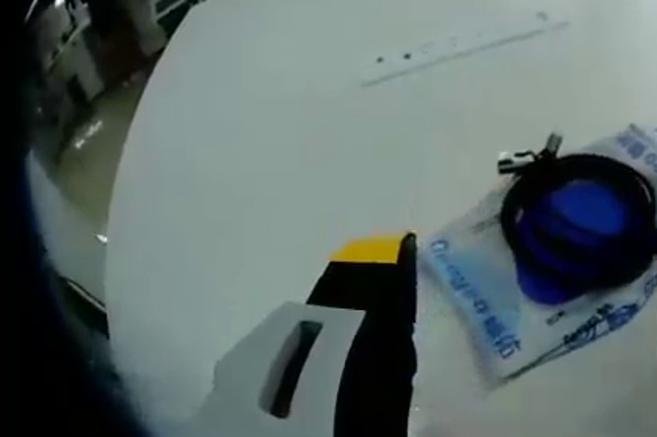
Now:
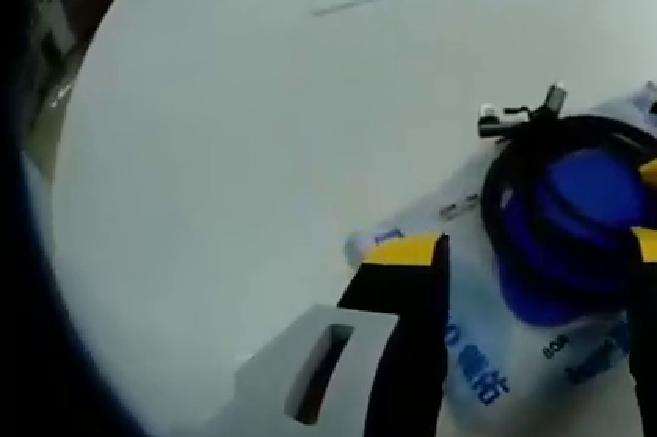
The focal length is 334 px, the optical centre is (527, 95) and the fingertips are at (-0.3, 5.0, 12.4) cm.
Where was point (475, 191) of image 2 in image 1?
[497, 212]
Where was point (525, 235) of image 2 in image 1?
[533, 241]
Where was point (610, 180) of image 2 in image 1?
[601, 202]
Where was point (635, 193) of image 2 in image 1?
[616, 208]
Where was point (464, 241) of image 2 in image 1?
[490, 247]
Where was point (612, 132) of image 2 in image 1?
[597, 164]
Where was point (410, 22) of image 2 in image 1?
[438, 90]
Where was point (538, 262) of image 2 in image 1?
[542, 257]
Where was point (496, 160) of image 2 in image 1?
[510, 190]
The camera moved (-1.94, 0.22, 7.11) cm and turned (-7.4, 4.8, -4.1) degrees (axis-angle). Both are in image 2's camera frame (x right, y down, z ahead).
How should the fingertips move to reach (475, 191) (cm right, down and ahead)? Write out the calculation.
Match in image 1: (497, 212)
Lens distortion: too large to triangulate
Depth by eye: about 16.1 cm
Right of the camera: about -2.6 cm
Down from the camera: about 4.9 cm
From the fingertips = (right, down, depth) - fingertips = (-2.6, 4.9, 16.1) - (-0.3, 5.0, 12.4) = (-2.3, -0.1, 3.7) cm
Between the fingers? no
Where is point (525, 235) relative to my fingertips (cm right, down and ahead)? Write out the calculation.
Match in image 1: (533, 241)
Lens distortion: too large to triangulate
Depth by eye: about 14.5 cm
Right of the camera: about -0.1 cm
Down from the camera: about 6.5 cm
From the fingertips = (right, down, depth) - fingertips = (-0.1, 6.5, 14.5) - (-0.3, 5.0, 12.4) = (0.2, 1.5, 2.1) cm
Between the fingers? no
